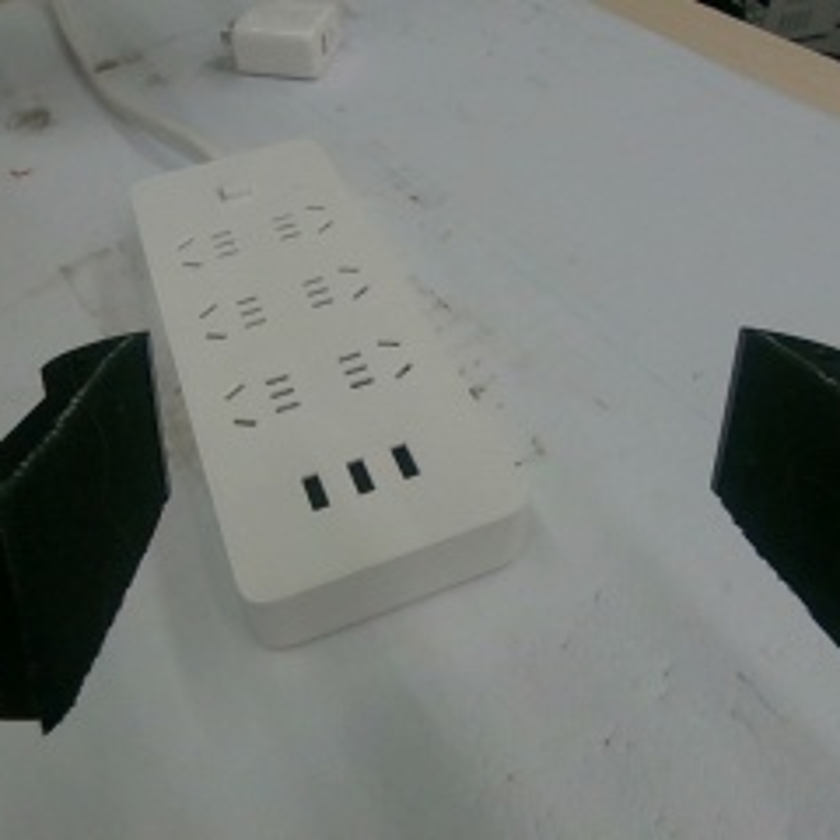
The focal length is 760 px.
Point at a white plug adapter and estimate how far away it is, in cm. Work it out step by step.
Pixel: (285, 57)
Endpoints: (229, 40), (337, 40)
Size in the image = 337 - 229 = 108 px
Actual size ≈ 6.2 cm
Depth = focal length · actual size / size in the image = 760 · 6.2 / 108 = 43.6 cm
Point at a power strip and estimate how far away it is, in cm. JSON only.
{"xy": [362, 477], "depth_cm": 22.2}
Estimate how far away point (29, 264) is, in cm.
34.5
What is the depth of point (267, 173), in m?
0.326
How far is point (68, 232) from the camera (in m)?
0.358
